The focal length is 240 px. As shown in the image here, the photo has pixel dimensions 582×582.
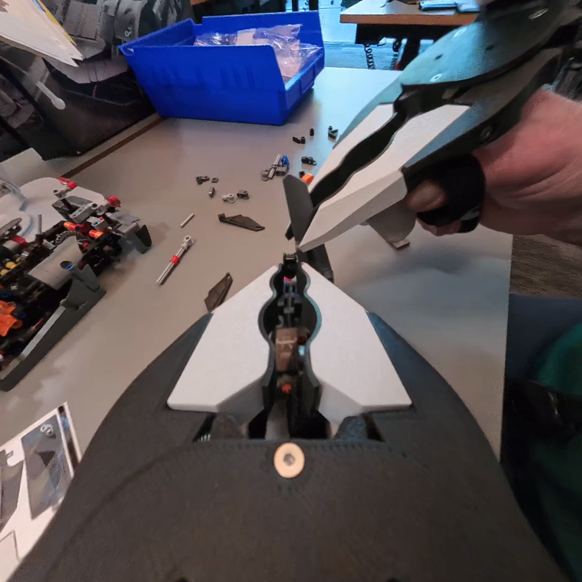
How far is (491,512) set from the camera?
0.045m

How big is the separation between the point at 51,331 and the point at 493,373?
0.350 metres

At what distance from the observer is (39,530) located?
144 millimetres

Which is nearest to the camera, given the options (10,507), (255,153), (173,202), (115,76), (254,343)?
(254,343)

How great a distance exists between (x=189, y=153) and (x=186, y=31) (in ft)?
1.101

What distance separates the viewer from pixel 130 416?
61mm

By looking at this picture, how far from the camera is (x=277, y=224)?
0.279 metres

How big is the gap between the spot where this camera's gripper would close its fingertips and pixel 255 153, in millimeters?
302

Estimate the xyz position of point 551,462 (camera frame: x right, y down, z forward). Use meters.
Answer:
(0.146, 0.096, 0.137)

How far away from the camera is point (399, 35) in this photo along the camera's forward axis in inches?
47.54

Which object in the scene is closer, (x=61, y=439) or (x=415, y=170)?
(x=415, y=170)

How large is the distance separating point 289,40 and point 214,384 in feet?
2.027

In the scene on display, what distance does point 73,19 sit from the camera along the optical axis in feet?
1.185

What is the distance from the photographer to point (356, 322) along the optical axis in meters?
0.090

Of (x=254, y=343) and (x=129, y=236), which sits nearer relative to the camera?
(x=254, y=343)

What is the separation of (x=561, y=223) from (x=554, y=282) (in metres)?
1.318

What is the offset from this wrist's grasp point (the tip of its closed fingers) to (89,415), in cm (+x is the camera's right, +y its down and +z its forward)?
(-14.7, 10.6, 2.6)

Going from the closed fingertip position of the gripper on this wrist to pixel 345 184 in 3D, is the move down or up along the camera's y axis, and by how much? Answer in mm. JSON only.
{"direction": "up", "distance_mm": 43}

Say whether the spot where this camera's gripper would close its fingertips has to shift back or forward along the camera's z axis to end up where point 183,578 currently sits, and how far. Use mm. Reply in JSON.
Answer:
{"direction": "back", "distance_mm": 115}

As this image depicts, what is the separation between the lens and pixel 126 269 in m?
0.258

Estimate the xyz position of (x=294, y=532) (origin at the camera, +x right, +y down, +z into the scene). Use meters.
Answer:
(0.001, 0.040, 0.040)

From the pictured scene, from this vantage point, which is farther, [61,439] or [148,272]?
[148,272]

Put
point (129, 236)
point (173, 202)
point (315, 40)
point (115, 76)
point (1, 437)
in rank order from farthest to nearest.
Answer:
1. point (315, 40)
2. point (115, 76)
3. point (173, 202)
4. point (129, 236)
5. point (1, 437)

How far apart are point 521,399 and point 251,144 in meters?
0.442

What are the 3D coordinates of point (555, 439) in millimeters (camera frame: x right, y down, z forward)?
(151, 85, 139)

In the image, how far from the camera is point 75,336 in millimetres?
217

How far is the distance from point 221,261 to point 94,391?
0.490 ft
